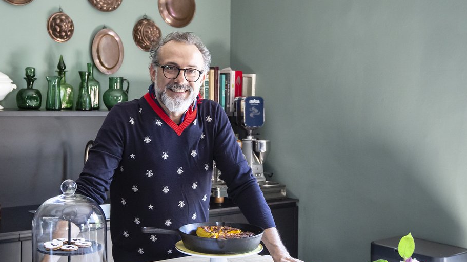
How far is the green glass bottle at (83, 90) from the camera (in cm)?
323.4
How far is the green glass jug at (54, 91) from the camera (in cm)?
312.9
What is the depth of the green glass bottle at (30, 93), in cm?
303.9
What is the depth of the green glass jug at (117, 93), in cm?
335.5
